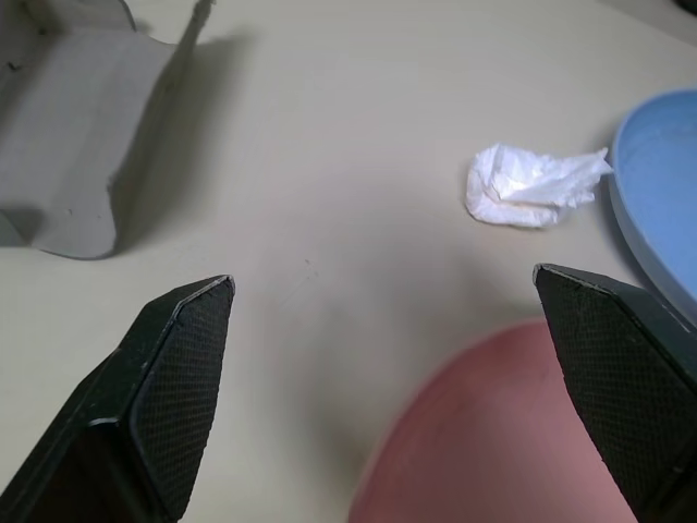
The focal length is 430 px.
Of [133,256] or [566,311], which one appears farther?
[133,256]

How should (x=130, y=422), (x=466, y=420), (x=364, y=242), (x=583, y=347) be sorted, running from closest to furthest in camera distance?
(x=130, y=422) < (x=583, y=347) < (x=466, y=420) < (x=364, y=242)

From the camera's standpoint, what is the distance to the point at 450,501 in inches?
5.11

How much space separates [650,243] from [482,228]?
2.86 inches

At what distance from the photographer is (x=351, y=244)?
7.95 inches

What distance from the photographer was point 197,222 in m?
0.197

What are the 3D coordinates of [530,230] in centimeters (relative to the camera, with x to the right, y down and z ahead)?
(9.7, -1.5, 22.0)

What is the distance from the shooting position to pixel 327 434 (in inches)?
5.98

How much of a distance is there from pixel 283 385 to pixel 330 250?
0.218ft

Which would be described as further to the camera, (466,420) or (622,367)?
(466,420)

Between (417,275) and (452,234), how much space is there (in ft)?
0.108

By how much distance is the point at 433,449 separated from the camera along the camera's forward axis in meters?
0.139

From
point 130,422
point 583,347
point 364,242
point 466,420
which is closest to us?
point 130,422

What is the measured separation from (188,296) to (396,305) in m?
0.121

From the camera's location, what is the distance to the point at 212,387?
8.6 cm

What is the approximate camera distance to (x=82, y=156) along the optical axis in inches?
8.07

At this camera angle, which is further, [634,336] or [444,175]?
[444,175]

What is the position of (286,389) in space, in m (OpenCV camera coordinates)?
(-0.020, 0.048, 0.159)

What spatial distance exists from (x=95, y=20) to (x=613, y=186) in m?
0.291

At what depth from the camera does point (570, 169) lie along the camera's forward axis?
199 millimetres

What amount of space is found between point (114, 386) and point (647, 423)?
78mm

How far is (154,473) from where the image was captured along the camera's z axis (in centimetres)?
6.1

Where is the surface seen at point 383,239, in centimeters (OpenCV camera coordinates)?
(2.0, -1.0, 20.6)
